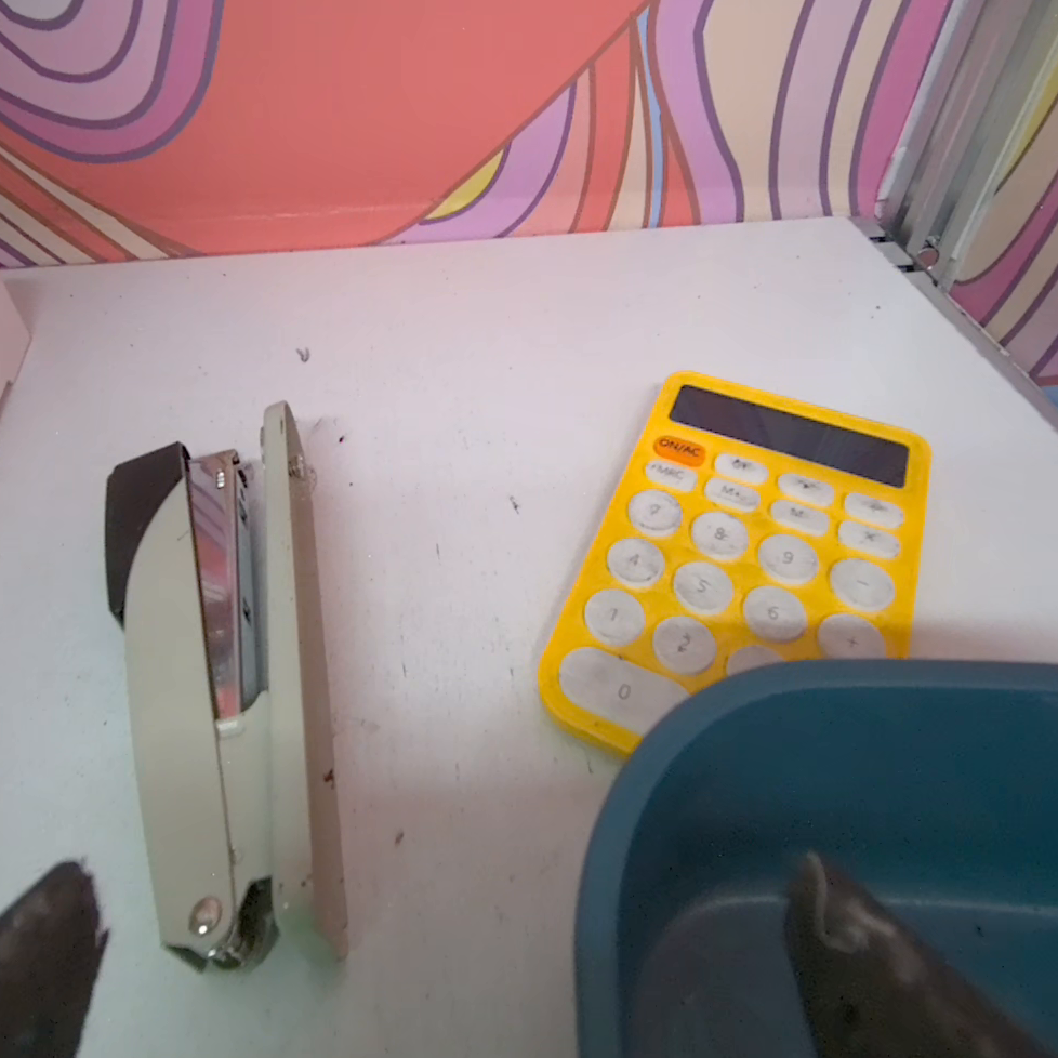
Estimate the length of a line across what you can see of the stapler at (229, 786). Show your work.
Real span ≈ 13.5 cm
Edge pixels: (204, 457), (243, 967)
Apparent span = sqrt((243 - 204)^2 + (967 - 457)^2) = 511 px
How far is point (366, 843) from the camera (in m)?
0.18
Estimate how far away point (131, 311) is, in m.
0.34
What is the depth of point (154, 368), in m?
0.31
